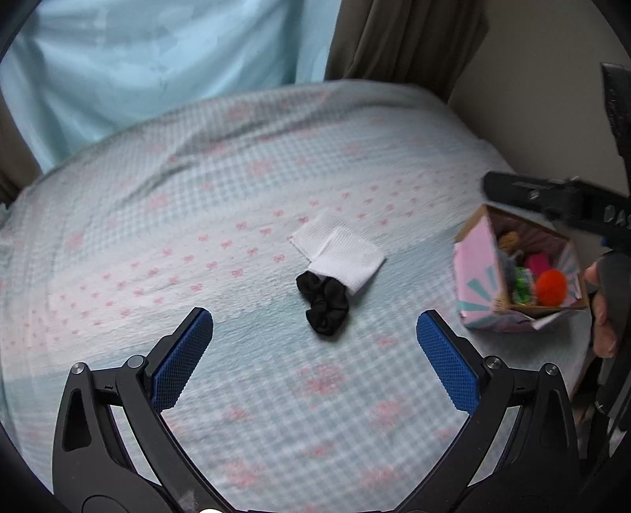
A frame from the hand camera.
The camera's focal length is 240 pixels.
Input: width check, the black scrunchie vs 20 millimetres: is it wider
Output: Yes.
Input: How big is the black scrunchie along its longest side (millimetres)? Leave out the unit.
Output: 75
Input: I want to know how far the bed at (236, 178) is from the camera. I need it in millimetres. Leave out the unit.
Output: 403
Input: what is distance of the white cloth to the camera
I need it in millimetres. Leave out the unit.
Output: 347
